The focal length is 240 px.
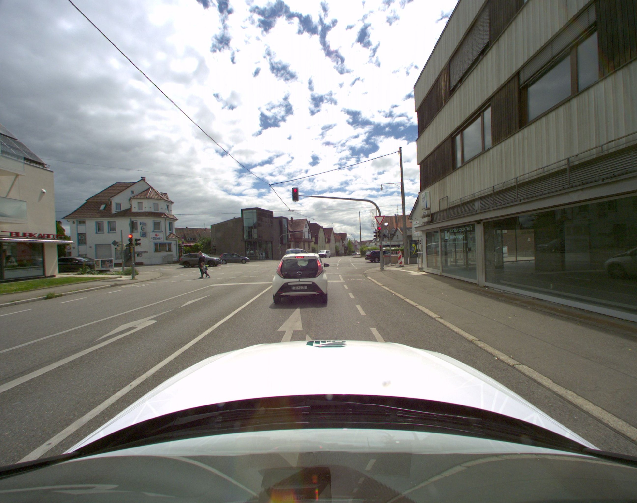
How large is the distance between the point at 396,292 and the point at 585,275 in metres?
6.93

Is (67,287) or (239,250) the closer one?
(67,287)

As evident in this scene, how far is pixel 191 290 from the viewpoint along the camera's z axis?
35.2 ft

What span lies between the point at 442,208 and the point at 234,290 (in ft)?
32.2

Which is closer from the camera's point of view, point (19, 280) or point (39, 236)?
point (19, 280)

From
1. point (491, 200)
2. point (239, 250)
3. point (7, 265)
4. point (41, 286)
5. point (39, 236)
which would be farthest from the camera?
point (239, 250)

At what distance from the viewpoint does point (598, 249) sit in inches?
359

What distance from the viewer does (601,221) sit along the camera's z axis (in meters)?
8.99

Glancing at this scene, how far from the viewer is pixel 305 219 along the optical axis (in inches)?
2663

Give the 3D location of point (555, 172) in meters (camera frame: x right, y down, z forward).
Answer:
(5.41, -1.78, 5.55)

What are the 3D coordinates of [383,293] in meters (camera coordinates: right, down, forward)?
(2.17, 1.55, 8.61)

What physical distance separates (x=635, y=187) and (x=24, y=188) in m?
26.5

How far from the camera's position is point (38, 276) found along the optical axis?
15.6 m

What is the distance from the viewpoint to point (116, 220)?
3603 centimetres

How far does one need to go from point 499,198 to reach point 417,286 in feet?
13.1

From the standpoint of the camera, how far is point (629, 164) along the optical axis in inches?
164

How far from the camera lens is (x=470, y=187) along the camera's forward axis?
28.4 feet

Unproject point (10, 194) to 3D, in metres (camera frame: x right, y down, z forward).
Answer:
(-17.99, -3.17, 13.71)

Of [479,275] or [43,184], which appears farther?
[43,184]

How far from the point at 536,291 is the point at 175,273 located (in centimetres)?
2472

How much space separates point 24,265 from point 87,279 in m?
4.11

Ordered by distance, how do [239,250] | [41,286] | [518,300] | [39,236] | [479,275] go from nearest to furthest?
1. [518,300]
2. [479,275]
3. [41,286]
4. [39,236]
5. [239,250]

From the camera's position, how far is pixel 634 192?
414 centimetres
